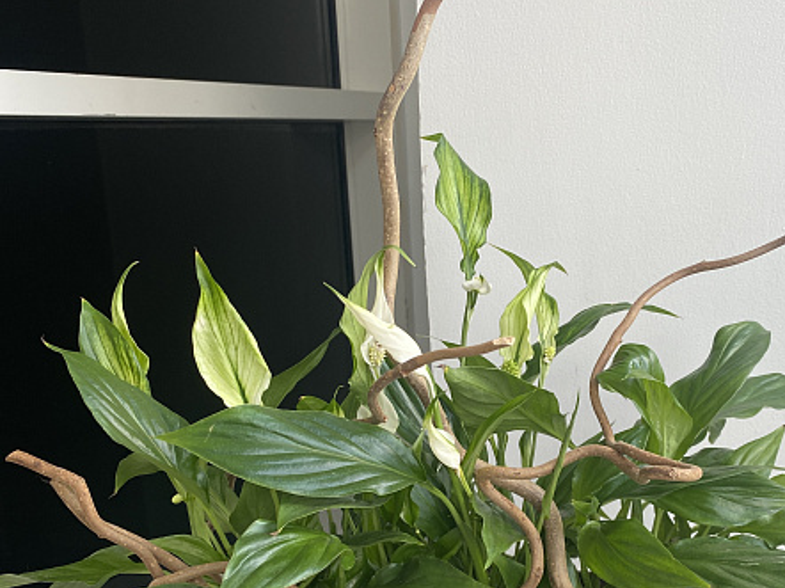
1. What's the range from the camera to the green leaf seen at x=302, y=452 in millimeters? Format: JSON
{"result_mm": 795}
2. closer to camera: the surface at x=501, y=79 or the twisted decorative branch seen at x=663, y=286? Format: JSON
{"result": "twisted decorative branch seen at x=663, y=286"}
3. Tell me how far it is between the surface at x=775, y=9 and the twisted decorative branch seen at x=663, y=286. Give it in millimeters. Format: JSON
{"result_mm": 345}
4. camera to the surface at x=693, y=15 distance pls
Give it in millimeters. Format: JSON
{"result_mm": 1102}
